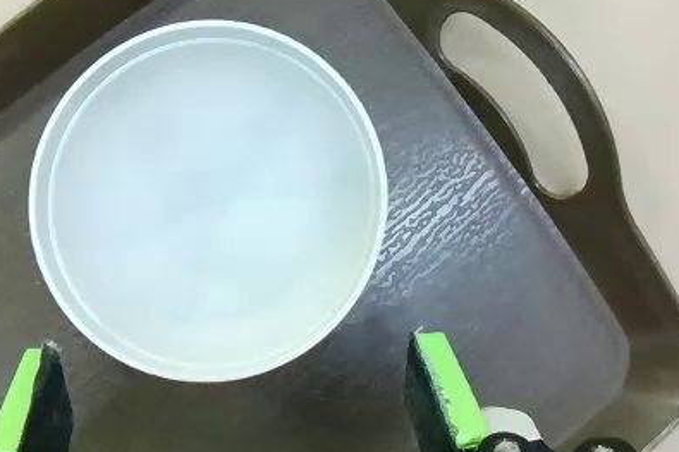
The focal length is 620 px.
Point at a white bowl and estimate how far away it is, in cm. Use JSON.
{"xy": [210, 184], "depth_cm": 23.7}
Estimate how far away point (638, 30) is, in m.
0.245
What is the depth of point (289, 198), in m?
0.232
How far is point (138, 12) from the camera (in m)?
0.255
